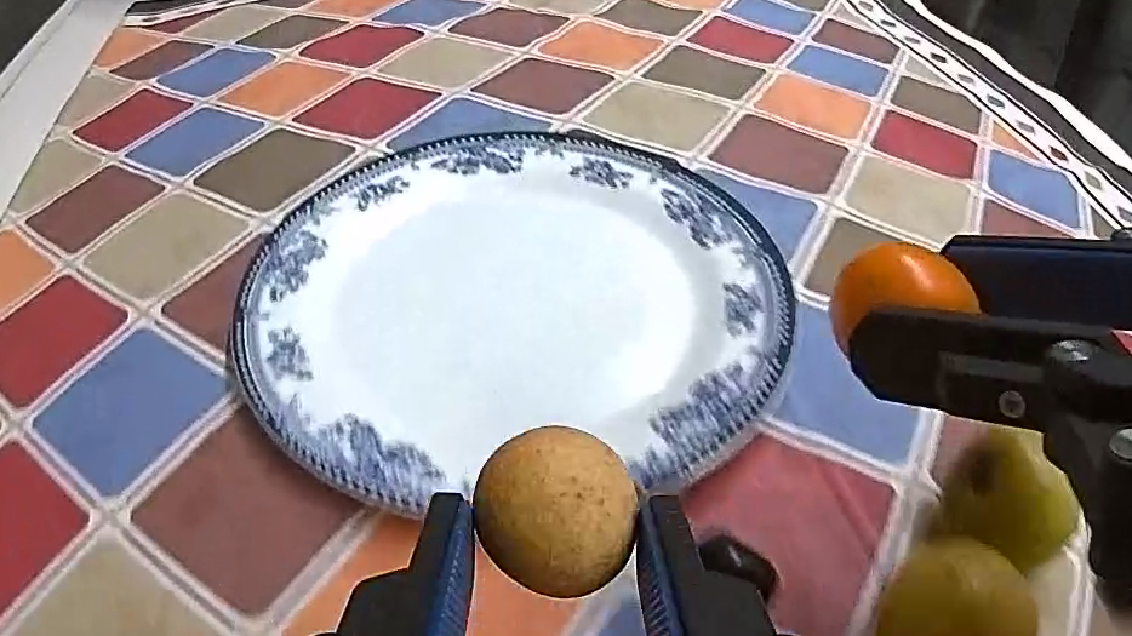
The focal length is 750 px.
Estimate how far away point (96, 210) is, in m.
0.347
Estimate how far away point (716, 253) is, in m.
0.305
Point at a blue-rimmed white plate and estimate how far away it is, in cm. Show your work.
Location: (478, 288)
Endpoints: (232, 345), (793, 291)
Size in the image = √((793 − 232)² + (345 − 291)²) = 564 px
Actual size ≈ 21.5 cm
Depth = focal length × actual size ÷ size in the image = 750 × 21.5 ÷ 564 = 28.6 cm
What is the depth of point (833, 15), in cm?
57.0
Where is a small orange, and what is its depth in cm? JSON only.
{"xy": [896, 273], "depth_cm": 14.6}
